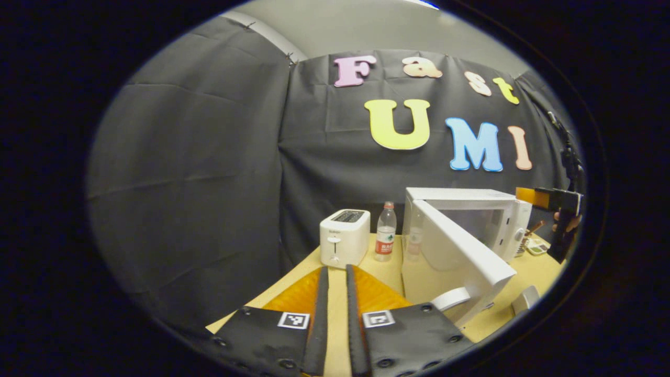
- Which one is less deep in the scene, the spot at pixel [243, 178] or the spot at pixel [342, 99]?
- the spot at pixel [243, 178]
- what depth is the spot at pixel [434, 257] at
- about 201 millimeters
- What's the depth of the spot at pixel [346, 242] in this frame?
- about 474 millimeters
